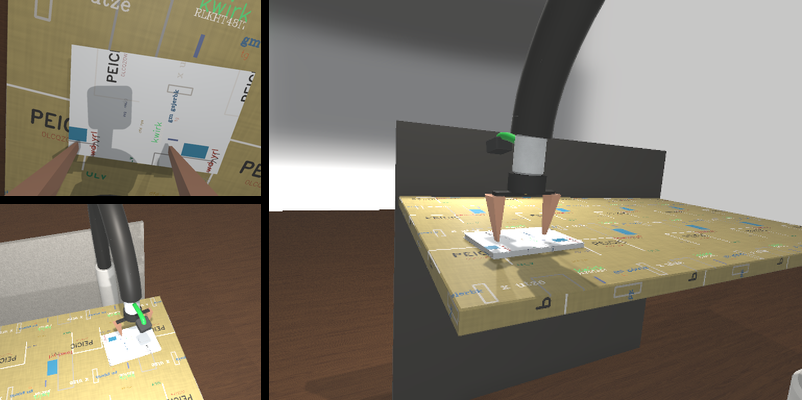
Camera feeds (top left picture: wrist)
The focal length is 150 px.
- distance from the point at (59, 55) to the book located at (153, 108)? Answer in cm. No need to be exact.
- Best guess: 11 cm.
- Between the point at (68, 108) and the point at (121, 58), which is at greater depth?
- The farther one is the point at (68, 108).
- i need the depth for the book located at (153, 108)
Answer in cm. No need to be exact.
- Roughly 16 cm.
